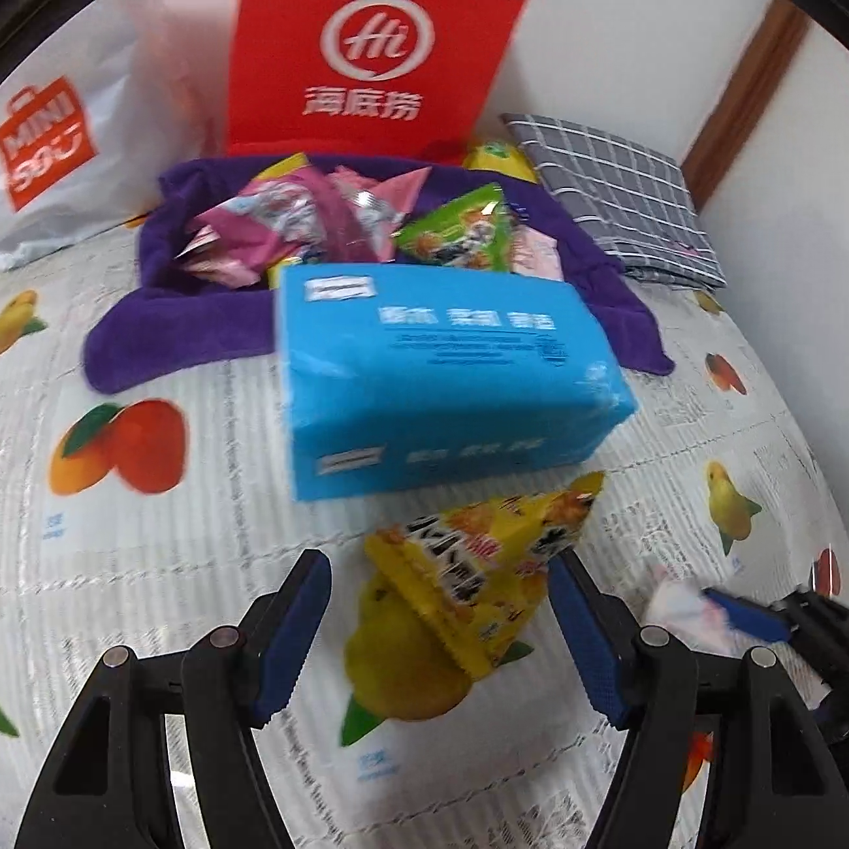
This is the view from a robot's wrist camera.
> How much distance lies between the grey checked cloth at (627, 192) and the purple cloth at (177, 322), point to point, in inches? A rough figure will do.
Straight line: 20 in.
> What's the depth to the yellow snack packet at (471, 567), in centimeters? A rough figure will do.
Looks like 14 cm.
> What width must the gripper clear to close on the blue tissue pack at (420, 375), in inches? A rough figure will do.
Maybe 4 in.
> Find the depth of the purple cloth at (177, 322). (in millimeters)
153 mm or so.
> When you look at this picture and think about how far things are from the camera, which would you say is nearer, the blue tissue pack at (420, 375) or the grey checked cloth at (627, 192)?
The blue tissue pack is nearer the lens.
